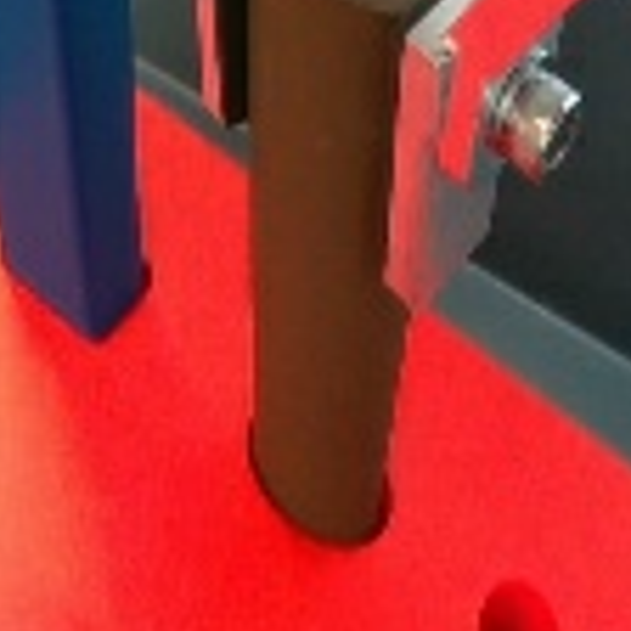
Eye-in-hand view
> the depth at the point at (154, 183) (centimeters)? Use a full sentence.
The point at (154, 183) has a depth from the camera of 24.7 centimeters.
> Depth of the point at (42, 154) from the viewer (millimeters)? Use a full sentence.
The distance between the lens and the point at (42, 154) is 185 millimeters.
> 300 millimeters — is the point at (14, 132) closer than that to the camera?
yes
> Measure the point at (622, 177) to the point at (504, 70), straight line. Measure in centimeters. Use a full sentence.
The distance separating the point at (622, 177) and the point at (504, 70) is roughly 18.6 centimeters.
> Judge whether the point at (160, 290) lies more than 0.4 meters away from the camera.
no
